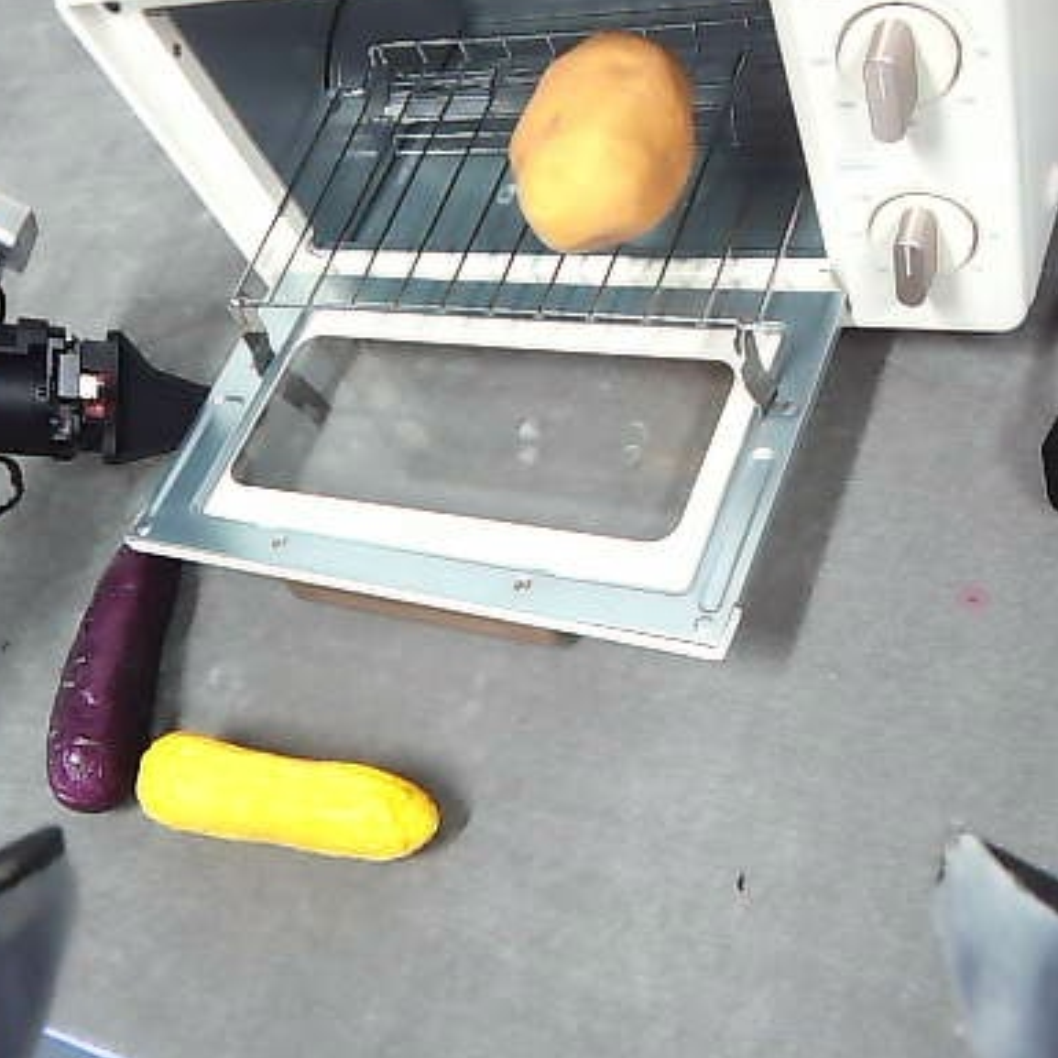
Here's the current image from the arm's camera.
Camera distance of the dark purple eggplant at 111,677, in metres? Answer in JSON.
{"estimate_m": 0.543}
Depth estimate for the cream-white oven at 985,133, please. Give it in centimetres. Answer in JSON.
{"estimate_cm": 39.1}
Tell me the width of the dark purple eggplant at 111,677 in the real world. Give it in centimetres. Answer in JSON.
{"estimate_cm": 4.6}
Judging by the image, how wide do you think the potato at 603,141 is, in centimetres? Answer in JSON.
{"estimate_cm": 6.9}
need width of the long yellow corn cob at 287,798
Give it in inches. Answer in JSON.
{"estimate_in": 1.3}
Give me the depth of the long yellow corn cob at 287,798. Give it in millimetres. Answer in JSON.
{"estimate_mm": 474}
